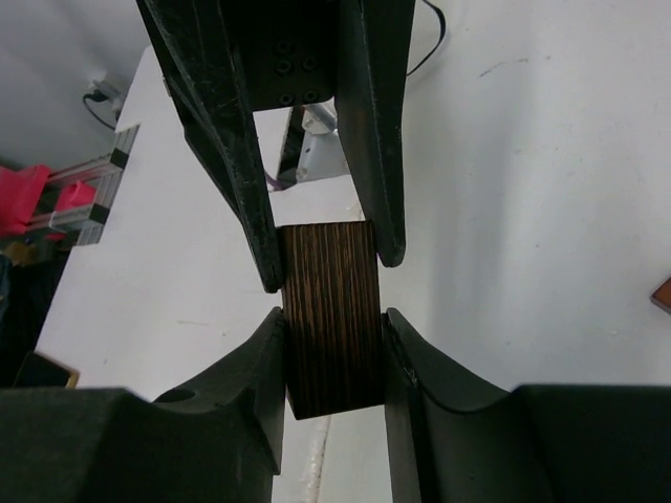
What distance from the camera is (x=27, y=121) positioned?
1138 millimetres

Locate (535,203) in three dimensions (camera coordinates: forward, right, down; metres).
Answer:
(0.315, 0.149, -0.039)

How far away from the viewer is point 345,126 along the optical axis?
15.3cm

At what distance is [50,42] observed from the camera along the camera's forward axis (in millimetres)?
927

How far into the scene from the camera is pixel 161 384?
476mm

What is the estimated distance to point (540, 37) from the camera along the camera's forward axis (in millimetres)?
362

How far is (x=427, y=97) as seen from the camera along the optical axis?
0.41 m

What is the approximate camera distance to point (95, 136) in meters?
1.21

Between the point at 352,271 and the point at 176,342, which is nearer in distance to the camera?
the point at 352,271

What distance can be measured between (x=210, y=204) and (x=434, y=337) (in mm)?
359

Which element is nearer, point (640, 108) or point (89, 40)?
point (640, 108)

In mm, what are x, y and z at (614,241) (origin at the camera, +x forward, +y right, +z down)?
(276, 186, -9)

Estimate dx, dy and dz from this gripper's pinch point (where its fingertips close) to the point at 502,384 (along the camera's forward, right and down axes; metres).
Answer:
(0.135, 0.114, 0.067)

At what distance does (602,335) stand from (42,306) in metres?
0.97

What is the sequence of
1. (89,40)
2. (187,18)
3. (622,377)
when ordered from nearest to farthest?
1. (187,18)
2. (622,377)
3. (89,40)

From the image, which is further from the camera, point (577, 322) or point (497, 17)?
point (497, 17)

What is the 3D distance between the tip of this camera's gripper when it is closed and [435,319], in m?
0.20

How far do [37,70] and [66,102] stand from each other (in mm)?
103

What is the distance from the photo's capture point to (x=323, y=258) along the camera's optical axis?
0.12 m

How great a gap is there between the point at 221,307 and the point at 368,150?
14.97 inches

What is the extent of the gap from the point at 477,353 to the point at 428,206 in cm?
13.4

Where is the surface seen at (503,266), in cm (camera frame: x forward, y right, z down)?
(31.1, 12.3, 0.9)

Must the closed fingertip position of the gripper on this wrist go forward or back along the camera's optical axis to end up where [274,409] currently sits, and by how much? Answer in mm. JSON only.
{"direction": "back", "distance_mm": 45}

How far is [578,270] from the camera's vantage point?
28.3 centimetres

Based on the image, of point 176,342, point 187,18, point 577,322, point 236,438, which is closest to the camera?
point 236,438

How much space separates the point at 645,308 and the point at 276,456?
10.06 inches

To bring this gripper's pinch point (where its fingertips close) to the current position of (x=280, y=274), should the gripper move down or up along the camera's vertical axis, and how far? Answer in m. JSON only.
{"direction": "up", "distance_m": 0.018}
